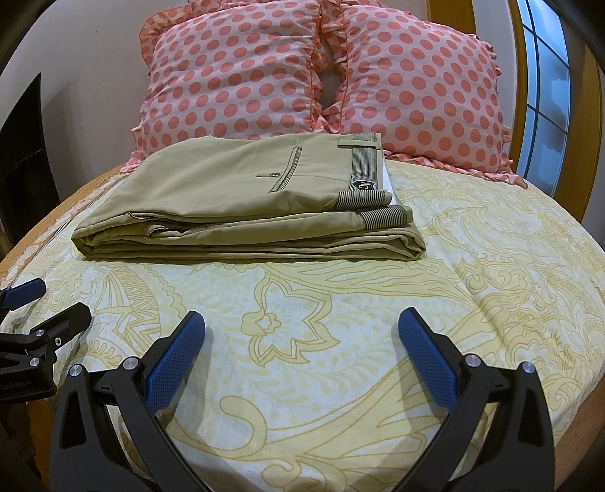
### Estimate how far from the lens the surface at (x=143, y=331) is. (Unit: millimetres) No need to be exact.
103

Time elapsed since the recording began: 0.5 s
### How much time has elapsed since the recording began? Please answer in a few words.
0.5 s

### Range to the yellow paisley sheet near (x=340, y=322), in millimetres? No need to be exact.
114

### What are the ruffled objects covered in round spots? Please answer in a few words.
Two polka-dot pillows

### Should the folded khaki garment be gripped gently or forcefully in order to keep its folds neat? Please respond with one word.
Gently

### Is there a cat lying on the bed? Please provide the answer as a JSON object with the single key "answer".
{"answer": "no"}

